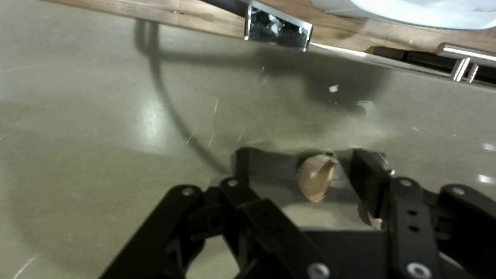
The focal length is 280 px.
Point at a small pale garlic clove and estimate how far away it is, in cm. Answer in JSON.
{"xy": [315, 178], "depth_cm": 16.1}
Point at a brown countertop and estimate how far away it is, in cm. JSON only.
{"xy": [97, 128], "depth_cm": 16.7}
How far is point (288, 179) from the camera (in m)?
0.172
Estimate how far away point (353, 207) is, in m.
0.177
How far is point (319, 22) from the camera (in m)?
0.986
